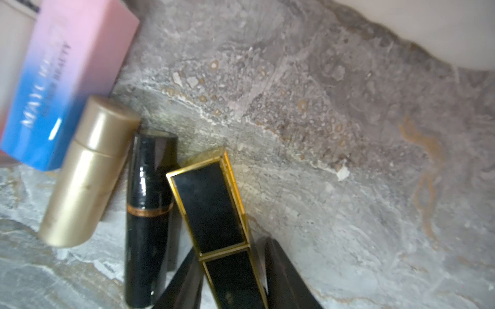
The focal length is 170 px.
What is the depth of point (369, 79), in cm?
8.2
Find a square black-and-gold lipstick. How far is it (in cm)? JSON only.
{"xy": [203, 186], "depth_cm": 6.9}
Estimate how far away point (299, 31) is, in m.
0.08
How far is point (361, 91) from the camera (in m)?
0.08
